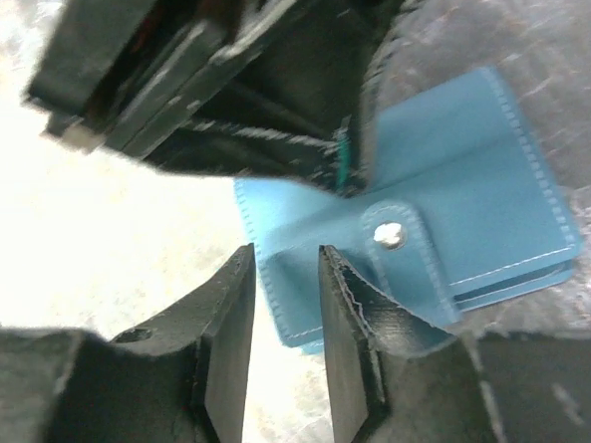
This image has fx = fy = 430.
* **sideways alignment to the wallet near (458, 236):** Right 5.7 cm.
